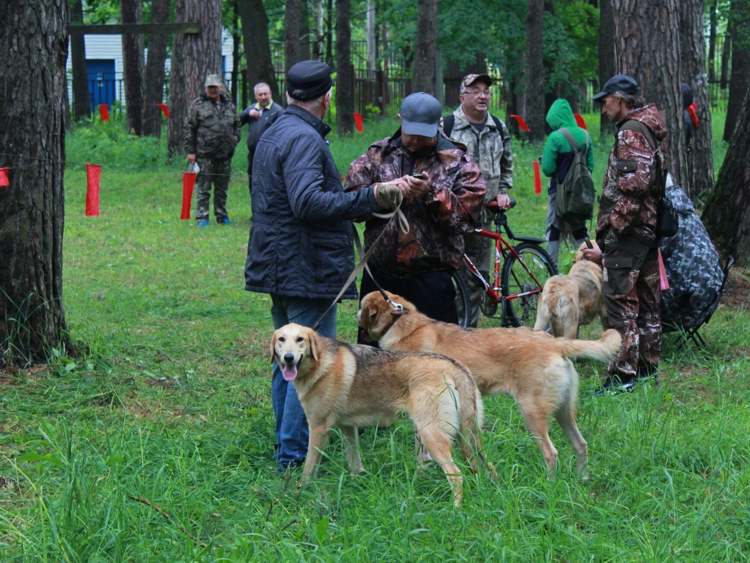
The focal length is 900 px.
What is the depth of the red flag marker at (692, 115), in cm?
1332.0
